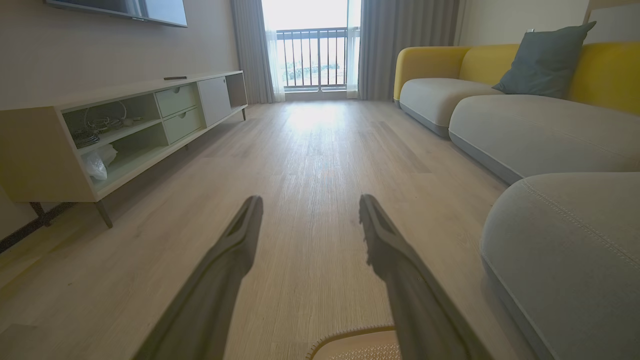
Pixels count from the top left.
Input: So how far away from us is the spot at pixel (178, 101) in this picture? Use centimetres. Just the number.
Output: 140
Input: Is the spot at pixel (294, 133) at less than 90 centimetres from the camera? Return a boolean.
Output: False
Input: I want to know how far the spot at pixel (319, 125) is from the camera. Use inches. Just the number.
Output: 89
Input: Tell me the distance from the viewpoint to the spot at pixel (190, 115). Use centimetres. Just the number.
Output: 151
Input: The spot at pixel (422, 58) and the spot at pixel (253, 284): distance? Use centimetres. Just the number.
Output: 269
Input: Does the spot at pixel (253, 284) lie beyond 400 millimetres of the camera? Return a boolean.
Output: True
